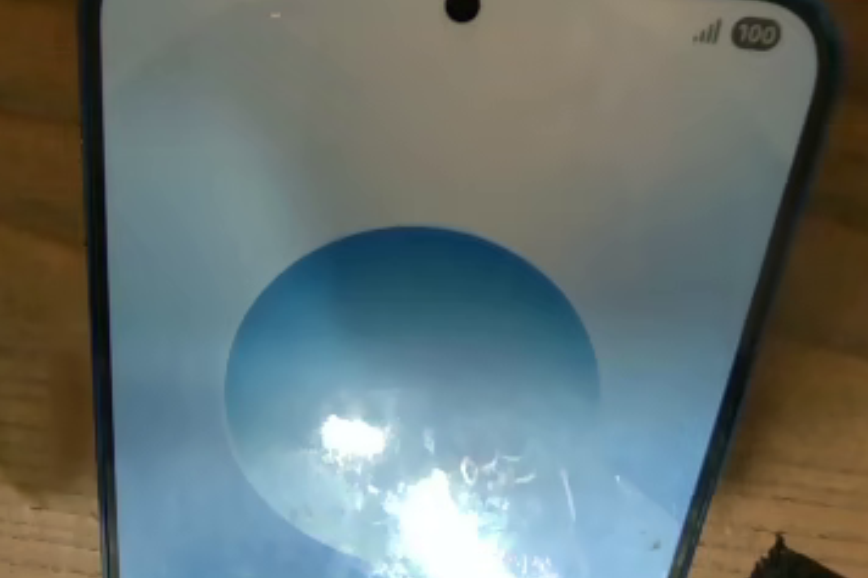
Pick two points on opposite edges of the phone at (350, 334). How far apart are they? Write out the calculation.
Real size ≈ 7.6 cm
Opposite edges: (96, 334), (757, 334)
Size in the image = 757 - 96 = 661 px
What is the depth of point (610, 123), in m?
0.082
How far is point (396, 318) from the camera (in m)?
0.090
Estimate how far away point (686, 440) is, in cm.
9.5
